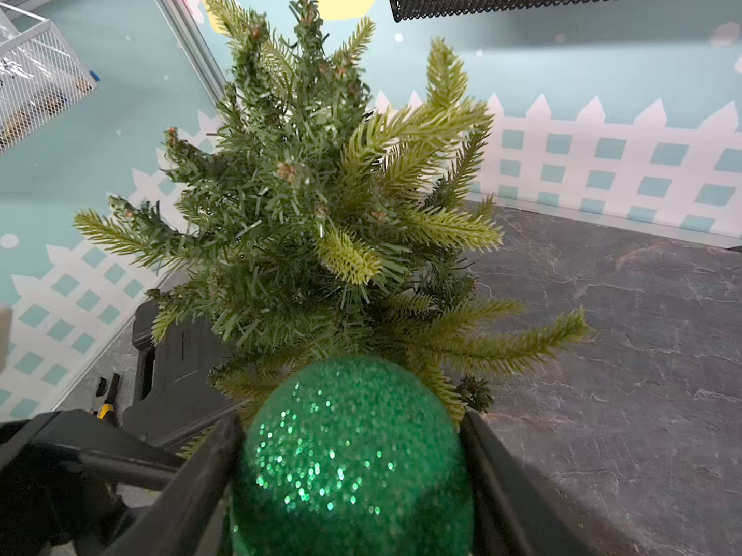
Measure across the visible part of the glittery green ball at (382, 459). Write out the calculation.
Physical size: about 4.9 cm
Endpoints: (241, 459), (464, 459)
Size in pixels = 464 - 241 = 223 px
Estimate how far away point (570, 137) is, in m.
0.474
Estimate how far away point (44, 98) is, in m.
0.422
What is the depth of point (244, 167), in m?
0.180
